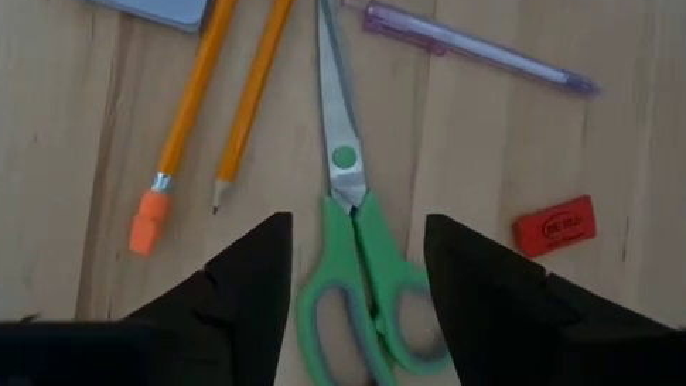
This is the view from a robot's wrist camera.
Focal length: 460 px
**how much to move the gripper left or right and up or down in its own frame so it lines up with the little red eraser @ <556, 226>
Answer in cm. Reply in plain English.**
The alignment correction needed for the little red eraser @ <556, 226> in the gripper's own frame is 11 centimeters to the right and 6 centimeters down.

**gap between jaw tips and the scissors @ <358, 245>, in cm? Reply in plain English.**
10 centimeters away.

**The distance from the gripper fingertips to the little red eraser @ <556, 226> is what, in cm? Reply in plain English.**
The little red eraser @ <556, 226> is 17 centimeters away.

